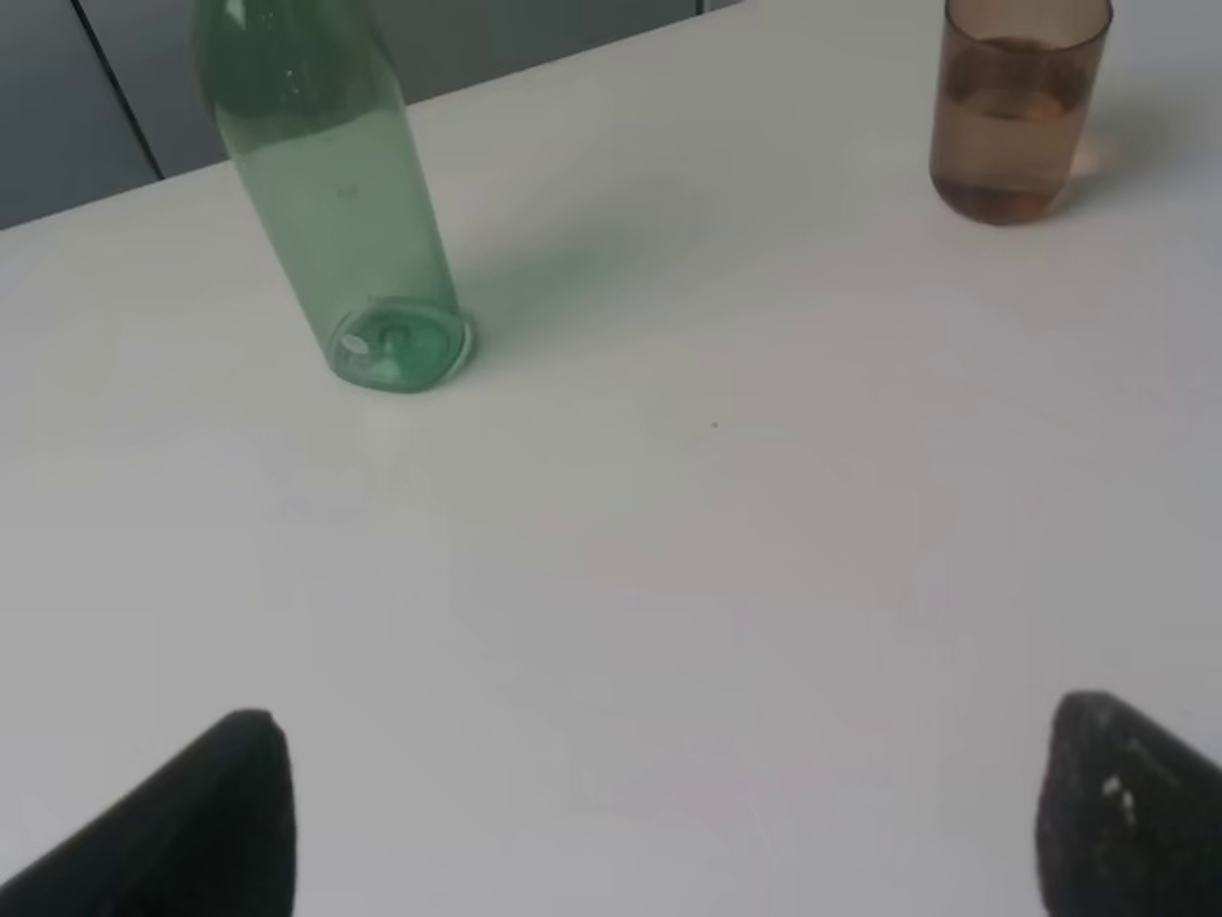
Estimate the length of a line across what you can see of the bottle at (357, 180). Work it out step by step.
Physical span ≈ 6.0 cm
Edge pixels: (259, 213), (417, 160)
Span in pixels = sqrt((417 - 259)^2 + (213 - 160)^2) = 167 px
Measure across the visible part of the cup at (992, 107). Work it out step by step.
Physical span ≈ 6.3 cm
Edge pixels: (933, 103), (1087, 115)
Span in pixels = sqrt((1087 - 933)^2 + (115 - 103)^2) = 154 px
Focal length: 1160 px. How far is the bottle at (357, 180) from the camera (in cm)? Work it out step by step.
Depth = focal length * physical span / span in pixels = 1160 * 6.0 / 167 = 41.7 cm
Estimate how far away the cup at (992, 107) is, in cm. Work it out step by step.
Depth = focal length * physical span / span in pixels = 1160 * 6.3 / 154 = 47.5 cm
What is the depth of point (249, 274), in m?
0.560
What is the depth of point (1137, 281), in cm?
49.1
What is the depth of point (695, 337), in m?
0.498
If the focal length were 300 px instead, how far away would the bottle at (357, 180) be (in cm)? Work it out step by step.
Depth = focal length * physical span / span in pixels = 300 * 6.0 / 167 = 10.8 cm
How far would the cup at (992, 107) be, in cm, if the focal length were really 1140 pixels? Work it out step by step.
Depth = focal length * physical span / span in pixels = 1140 * 6.3 / 154 = 46.6 cm
